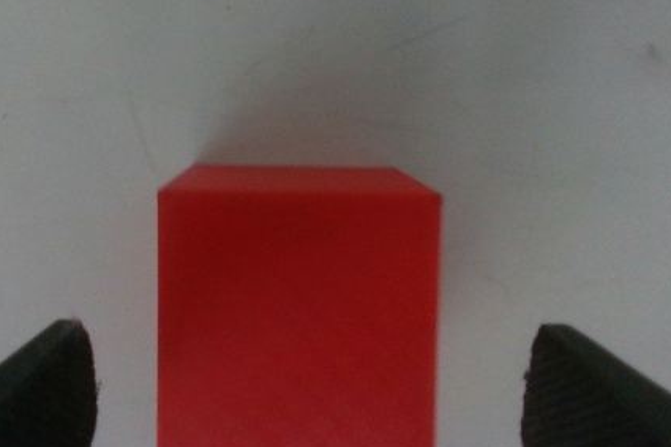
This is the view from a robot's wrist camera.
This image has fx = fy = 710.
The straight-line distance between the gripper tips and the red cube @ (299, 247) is 2.3 cm.
